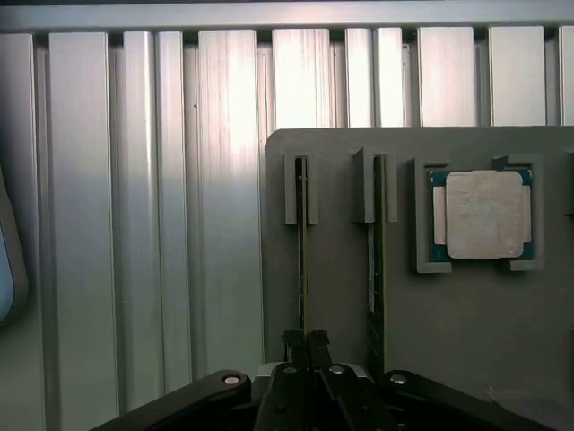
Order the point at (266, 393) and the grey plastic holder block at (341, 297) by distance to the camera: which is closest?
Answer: Looking at the point at (266, 393) and the grey plastic holder block at (341, 297), the camera sits closer to the point at (266, 393).
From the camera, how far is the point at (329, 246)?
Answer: The point at (329, 246) has a depth from the camera of 183 mm.
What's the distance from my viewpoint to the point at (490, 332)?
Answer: The camera depth at the point at (490, 332) is 185 mm.
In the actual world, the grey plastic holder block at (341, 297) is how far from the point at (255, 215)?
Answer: Going straight from the grey plastic holder block at (341, 297) to the point at (255, 215) covers 62 mm.
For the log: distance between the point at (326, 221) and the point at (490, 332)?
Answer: From the point at (326, 221) to the point at (490, 332) it is 105 mm.
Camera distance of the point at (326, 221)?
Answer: The distance between the camera and the point at (326, 221) comes out to 183 mm.
